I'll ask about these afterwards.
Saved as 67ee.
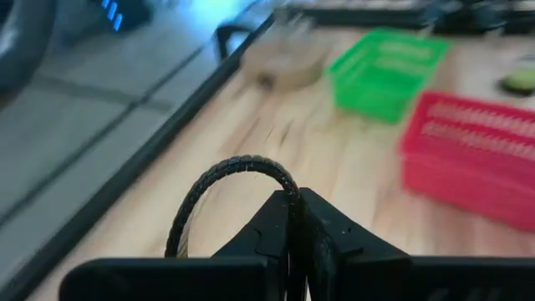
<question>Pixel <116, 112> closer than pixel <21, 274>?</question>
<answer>no</answer>
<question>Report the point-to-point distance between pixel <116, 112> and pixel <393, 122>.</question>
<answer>Straight line: 2111 millimeters.</answer>
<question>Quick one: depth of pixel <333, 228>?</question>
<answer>Maybe 72 millimeters.</answer>
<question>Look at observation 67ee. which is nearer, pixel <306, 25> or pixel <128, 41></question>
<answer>Pixel <306, 25> is closest.</answer>
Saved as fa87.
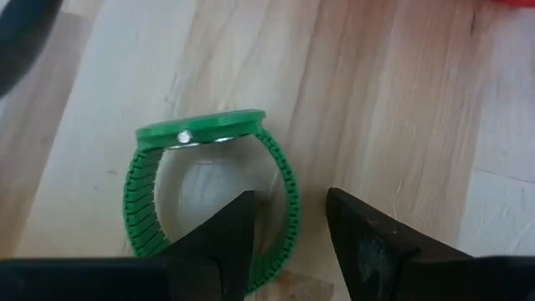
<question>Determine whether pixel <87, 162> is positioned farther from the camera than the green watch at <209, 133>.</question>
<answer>yes</answer>
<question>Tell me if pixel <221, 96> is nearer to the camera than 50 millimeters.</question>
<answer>no</answer>
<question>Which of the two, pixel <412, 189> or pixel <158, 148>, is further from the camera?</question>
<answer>Probably pixel <412, 189>.</answer>
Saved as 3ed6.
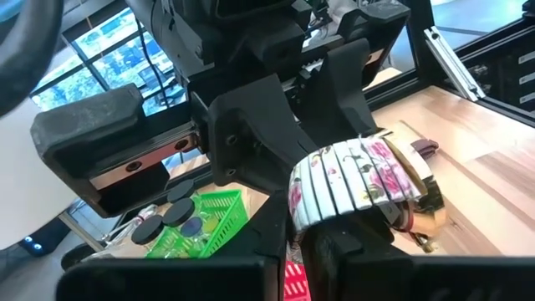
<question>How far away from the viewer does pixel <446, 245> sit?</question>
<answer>Roughly 262 millimeters from the viewpoint.</answer>
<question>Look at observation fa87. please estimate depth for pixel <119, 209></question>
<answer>Pixel <119, 209> sits about 110 millimeters away.</answer>
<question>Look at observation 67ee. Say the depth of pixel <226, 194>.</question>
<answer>Close to 299 millimeters.</answer>
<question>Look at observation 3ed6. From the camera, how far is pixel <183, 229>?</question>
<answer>Looks like 350 millimeters.</answer>
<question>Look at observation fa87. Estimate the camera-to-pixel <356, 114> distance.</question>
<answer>Somewhere near 112 millimeters.</answer>
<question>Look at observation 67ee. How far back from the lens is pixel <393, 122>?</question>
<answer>Maybe 343 millimeters.</answer>
